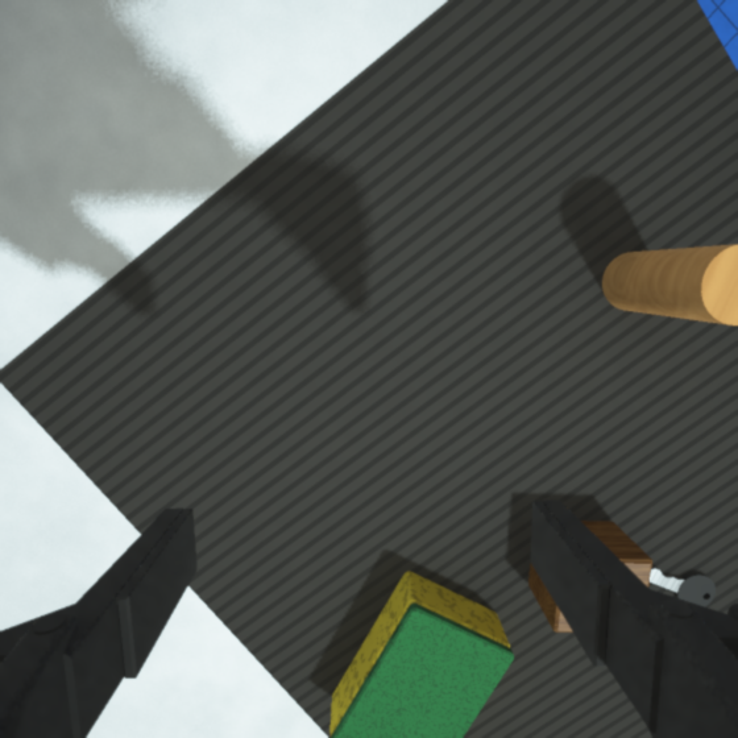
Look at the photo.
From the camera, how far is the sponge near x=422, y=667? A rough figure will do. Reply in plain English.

Depth: 26 centimeters.

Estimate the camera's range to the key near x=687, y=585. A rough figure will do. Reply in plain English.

I'd estimate 29 centimeters.

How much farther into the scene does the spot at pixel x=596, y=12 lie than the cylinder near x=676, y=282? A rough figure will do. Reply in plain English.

Roughly 4 centimeters.

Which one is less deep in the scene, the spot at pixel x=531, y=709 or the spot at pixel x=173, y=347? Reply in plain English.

The spot at pixel x=173, y=347 sits closer.

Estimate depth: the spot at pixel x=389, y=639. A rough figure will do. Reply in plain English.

27 centimeters or so.

